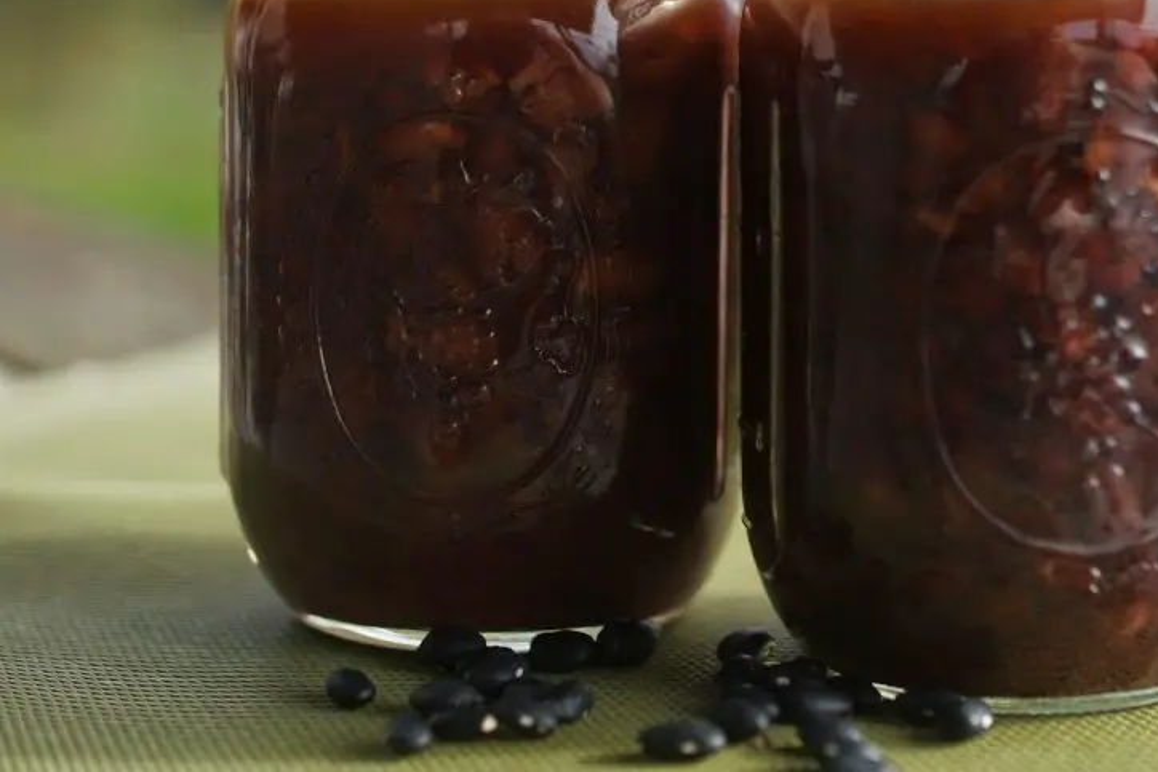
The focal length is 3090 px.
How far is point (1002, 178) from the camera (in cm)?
41.6
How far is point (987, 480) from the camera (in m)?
0.42
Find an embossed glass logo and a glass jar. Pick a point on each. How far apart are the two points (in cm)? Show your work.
Embossed glass logo: at (1090, 341), depth ≈ 41.9 cm
Glass jar: at (1035, 202), depth ≈ 41.6 cm
Gap in the image plane ≈ 2.0 cm
Depth gap = 41.9 - 41.6 = 0.3 cm
Distance = √(gap in the image plane² + depth gap²) = √(2.0² + 0.3²) = 2.0 cm
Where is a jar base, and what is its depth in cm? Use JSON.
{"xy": [418, 635], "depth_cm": 45.8}
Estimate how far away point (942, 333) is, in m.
0.42
